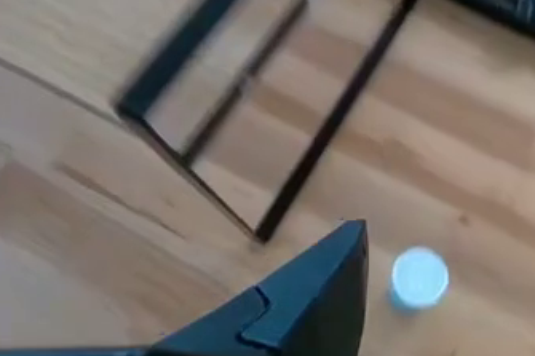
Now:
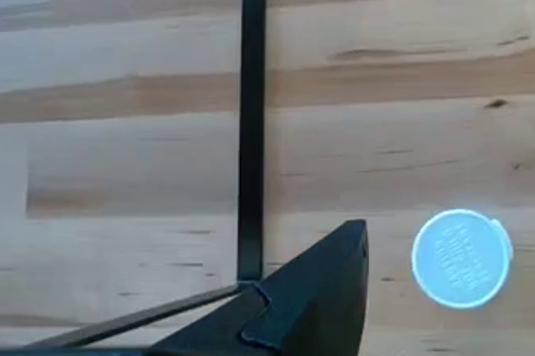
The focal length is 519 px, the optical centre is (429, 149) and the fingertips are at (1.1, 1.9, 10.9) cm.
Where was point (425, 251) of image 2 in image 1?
[404, 265]
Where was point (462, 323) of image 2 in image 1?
[377, 336]
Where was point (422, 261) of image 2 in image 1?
[401, 269]
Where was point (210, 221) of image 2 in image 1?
[255, 188]
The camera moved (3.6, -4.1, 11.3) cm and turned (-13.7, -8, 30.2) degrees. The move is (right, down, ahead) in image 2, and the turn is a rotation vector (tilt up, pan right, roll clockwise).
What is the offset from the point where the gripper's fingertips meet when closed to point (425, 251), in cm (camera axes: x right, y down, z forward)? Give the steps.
Match in image 1: (404, 265)
Lens distortion: small
Without the rotation = (404, 265) rotated by (13.7, 8, -30.2) degrees = (503, 123)
Shift in y = 123 - 251 = -128 px
Pixels from centre = 123 - 149 = -26 px
Depth = (focal length · move down - pixels from centre · move ahead) / shift = (519 · (-4.1) - (-26) · 11.3) / (-128) = (-2127.9 - (-293.8)) / (-128) = -1834.1 / (-128) = 14.3 cm
Right of the camera = (x - centre x) · depth / focal length = (425 - 429) · 14.3 / 519 = -0.1 cm
Down from the camera = (y - centre y) · depth / focal length = (251 - 149) · 14.3 / 519 = 2.8 cm
Offset = (right, down, depth) - fingertips = (-0.1, 2.8, 14.3) - (1.1, 1.9, 10.9) = (-1.2, 0.9, 3.4) cm
Is that point where the fingertips would close? no
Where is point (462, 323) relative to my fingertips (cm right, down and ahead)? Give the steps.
Match in image 1: (377, 336)
Lens distortion: small
Without the rotation = (377, 336) rotated by (13.7, 8, -30.2) degrees = (513, 193)
Shift in y = 193 - 323 = -130 px
Pixels from centre = 193 - 149 = 44 px
Depth = (focal length · move down - pixels from centre · move ahead) / shift = (519 · (-4.1) - 44 · 11.3) / (-130) = (-2127.9 - 497.2) / (-130) = -2625.1 / (-130) = 20.2 cm
Right of the camera = (x - centre x) · depth / focal length = (462 - 429) · 20.2 / 519 = 1.3 cm
Down from the camera = (y - centre y) · depth / focal length = (323 - 149) · 20.2 / 519 = 6.8 cm
Offset = (right, down, depth) - fingertips = (1.3, 6.8, 20.2) - (1.1, 1.9, 10.9) = (0.2, 4.9, 9.3) cm
Is that point where the fingertips would close? no
